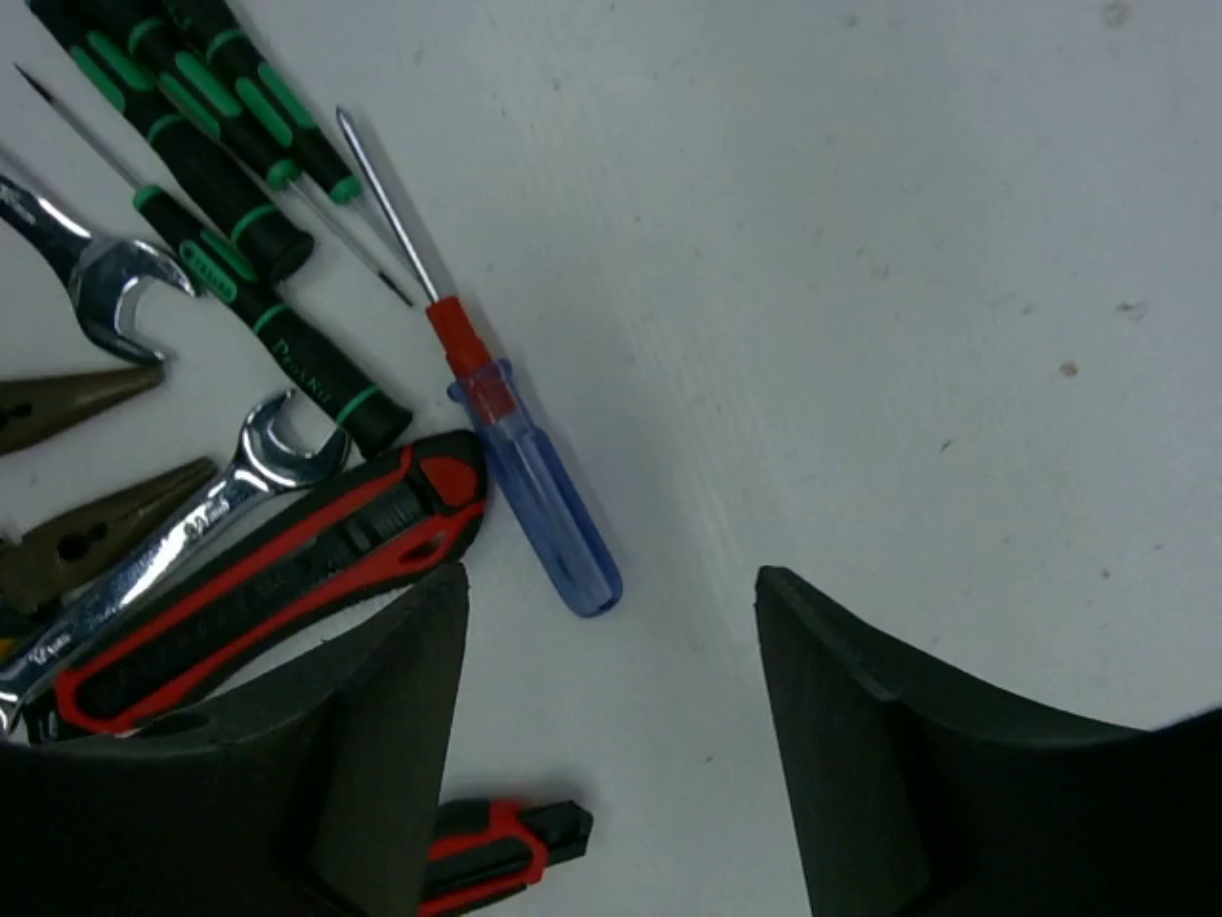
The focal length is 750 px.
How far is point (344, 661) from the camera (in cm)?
9.4
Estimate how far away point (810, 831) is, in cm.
10.9
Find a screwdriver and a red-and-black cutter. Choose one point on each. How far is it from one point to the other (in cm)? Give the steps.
Screwdriver: pixel (527, 469), depth ≈ 21.7 cm
Red-and-black cutter: pixel (367, 533), depth ≈ 21.3 cm
Offset across the image ≈ 4.9 cm
Depth offset = 21.7 − 21.3 = 0.4 cm
Distance = √(offset across the image² + depth offset²) = √(4.9² + 0.4²) = 4.9 cm
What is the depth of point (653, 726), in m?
0.245
